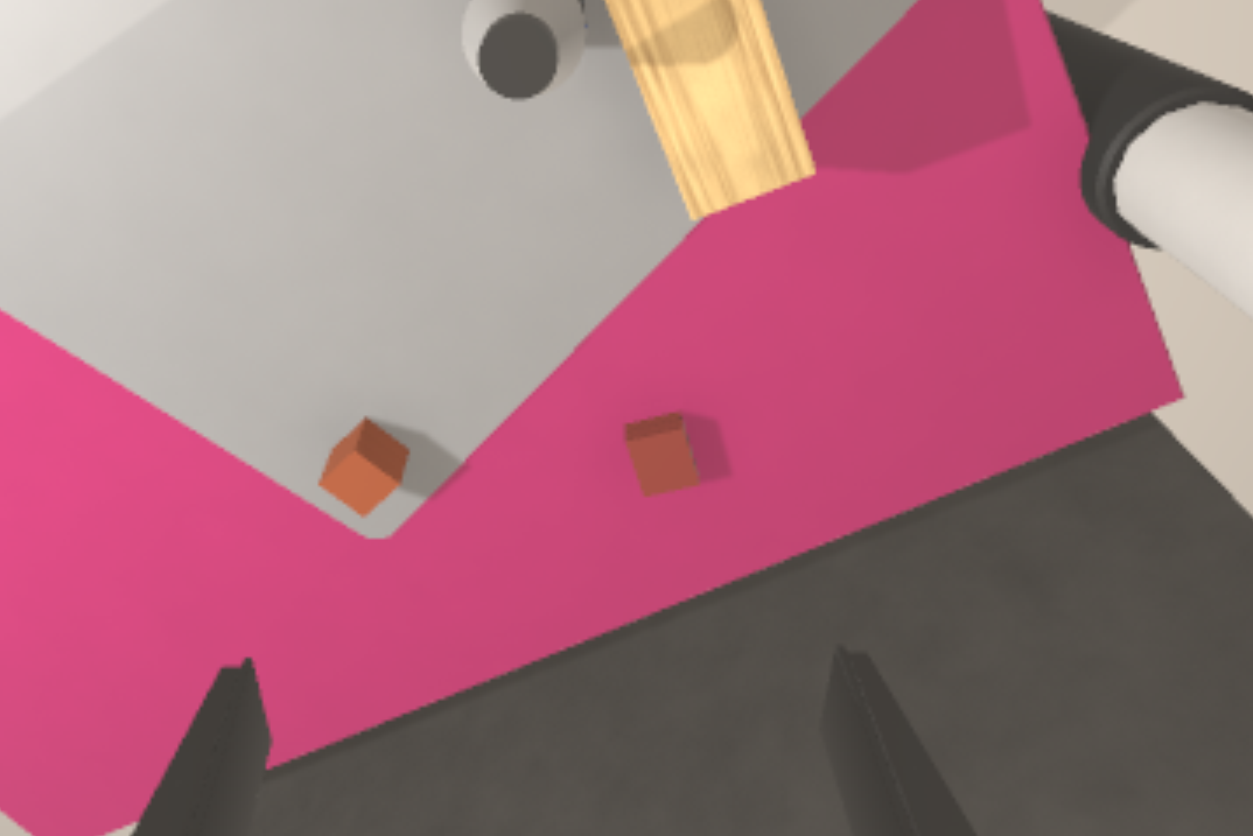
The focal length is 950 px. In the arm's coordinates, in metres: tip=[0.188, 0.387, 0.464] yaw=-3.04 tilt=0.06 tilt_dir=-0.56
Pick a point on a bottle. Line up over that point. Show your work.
Bottle: at (523, 36)
Spot straight below the gripper: (567, 47)
Offset right in the image: about -0.016 m
Offset up in the image: about 0.035 m
Image right, in the arm's axes = (cos(yaw), sin(yaw)) = (cos(-3.04), sin(-3.04)) = (-0.995, -0.101)
Image up, in the arm's axes = (-sin(yaw), cos(yaw)) = (0.101, -0.995)
Move = offset right * image right + offset up * image up = -0.016 * (-0.995, -0.101) + 0.035 * (0.101, -0.995) = (0.019, -0.033) m
Target = tip + move = (0.188, 0.387) + (0.019, -0.033) = (0.207, 0.354) m
Distance to move = sqrt(0.019^2 + (-0.033)^2) = 0.038 m
Lined up before the move (within 0.02 m)? 0.038 >= 0.02, so no
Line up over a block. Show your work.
Block: at (708, 64)
Spot straight below the gripper: (567, 47)
Offset right in the image: about 0.061 m
Offset up in the image: about 0.011 m
Image right, in the arm's axes = (cos(yaw), sin(yaw)) = (cos(-3.04), sin(-3.04)) = (-0.995, -0.101)
Image up, in the arm's axes = (-sin(yaw), cos(yaw)) = (0.101, -0.995)
Move = offset right * image right + offset up * image up = 0.061 * (-0.995, -0.101) + 0.011 * (0.101, -0.995) = (-0.060, -0.017) m
Target = tip + move = (0.188, 0.387) + (-0.060, -0.017) = (0.128, 0.370) m
Distance to move = sqrt((-0.060)^2 + (-0.017)^2) = 0.062 m
Lined up before the move (within 0.02 m)? 0.062 >= 0.02, so no
